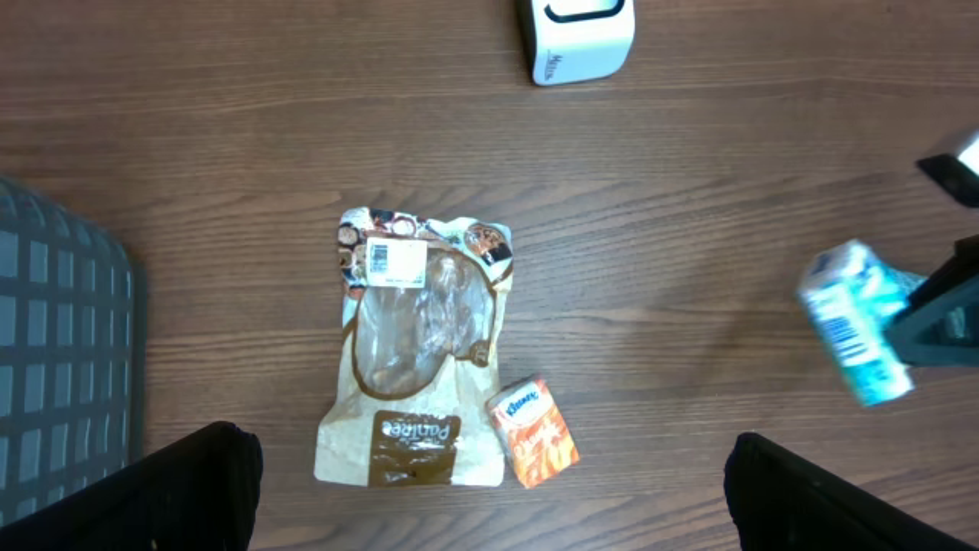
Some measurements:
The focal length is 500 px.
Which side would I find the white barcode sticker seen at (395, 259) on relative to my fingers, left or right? Left
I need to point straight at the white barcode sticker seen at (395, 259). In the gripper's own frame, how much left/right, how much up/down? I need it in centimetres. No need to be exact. Left by 8 centimetres; down by 10 centimetres
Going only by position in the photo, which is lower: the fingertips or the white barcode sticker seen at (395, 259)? The fingertips
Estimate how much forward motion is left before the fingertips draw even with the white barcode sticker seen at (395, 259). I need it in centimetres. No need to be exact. 30 centimetres
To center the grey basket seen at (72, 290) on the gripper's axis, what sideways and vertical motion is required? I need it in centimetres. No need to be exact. Left by 27 centimetres; down by 7 centimetres
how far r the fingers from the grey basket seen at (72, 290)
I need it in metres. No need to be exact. 0.34 metres
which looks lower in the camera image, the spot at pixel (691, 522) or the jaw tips The spot at pixel (691, 522)
